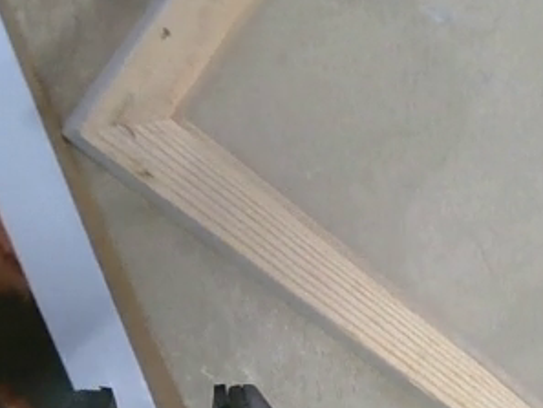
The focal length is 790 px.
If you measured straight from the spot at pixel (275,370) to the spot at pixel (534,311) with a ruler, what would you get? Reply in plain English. Best guess: 8.3 centimeters.
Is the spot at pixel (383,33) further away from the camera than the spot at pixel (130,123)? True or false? True.
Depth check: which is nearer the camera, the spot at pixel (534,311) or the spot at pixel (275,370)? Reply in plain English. Looks like the spot at pixel (275,370).
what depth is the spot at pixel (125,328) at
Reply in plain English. Close to 18.5 centimeters.
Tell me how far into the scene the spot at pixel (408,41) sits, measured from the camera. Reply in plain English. Close to 21.1 centimeters.
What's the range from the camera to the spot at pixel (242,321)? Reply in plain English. The spot at pixel (242,321) sits about 19.9 centimeters away.
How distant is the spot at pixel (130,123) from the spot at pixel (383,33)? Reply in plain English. Best guess: 7.4 centimeters.
